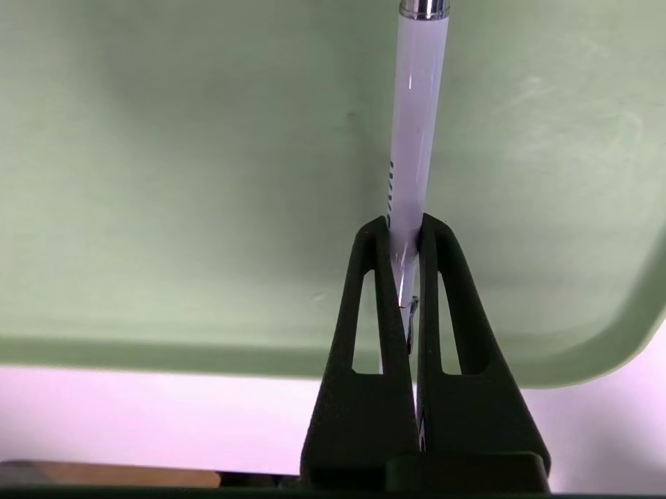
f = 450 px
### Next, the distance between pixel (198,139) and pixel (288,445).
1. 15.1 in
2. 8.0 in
2.

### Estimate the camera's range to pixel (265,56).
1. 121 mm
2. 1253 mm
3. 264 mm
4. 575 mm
1.

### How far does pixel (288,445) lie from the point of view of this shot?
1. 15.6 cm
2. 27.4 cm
2.

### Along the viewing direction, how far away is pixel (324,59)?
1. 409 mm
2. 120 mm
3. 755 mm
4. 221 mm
2.

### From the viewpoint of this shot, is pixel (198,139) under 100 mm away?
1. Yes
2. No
2.

